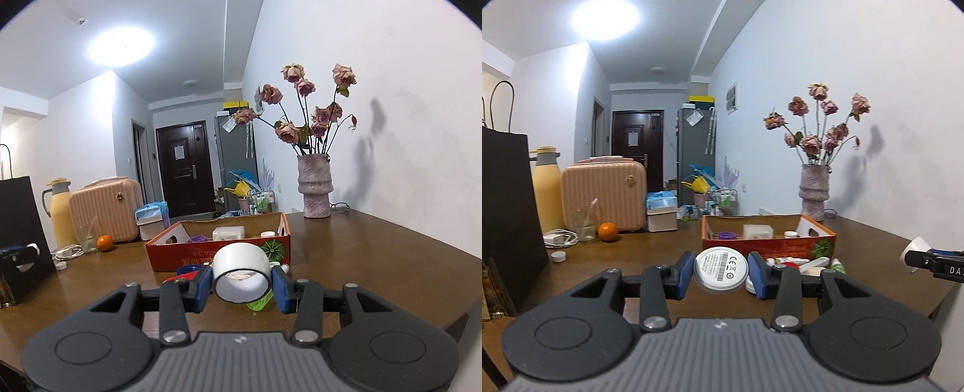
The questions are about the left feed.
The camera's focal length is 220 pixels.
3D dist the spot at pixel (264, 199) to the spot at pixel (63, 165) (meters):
3.0
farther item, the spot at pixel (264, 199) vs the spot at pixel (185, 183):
spot at pixel (185, 183)
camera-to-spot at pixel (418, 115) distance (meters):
0.4
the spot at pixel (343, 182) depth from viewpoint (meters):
1.0
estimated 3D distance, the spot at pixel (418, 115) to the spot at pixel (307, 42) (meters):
0.9
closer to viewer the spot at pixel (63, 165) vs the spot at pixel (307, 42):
spot at pixel (307, 42)
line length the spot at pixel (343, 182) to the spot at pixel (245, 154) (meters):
2.5
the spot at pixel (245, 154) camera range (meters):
3.3
